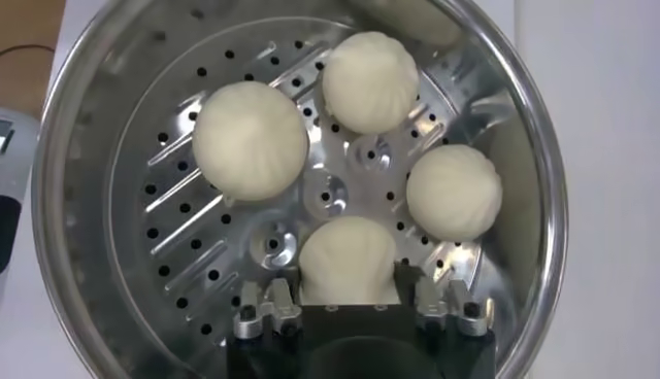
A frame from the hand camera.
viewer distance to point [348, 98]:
236 mm
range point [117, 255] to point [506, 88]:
286 mm
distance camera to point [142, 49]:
197 mm
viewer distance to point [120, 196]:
211 mm
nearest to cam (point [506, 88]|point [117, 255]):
Point [117, 255]
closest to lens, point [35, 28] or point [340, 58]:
Point [340, 58]
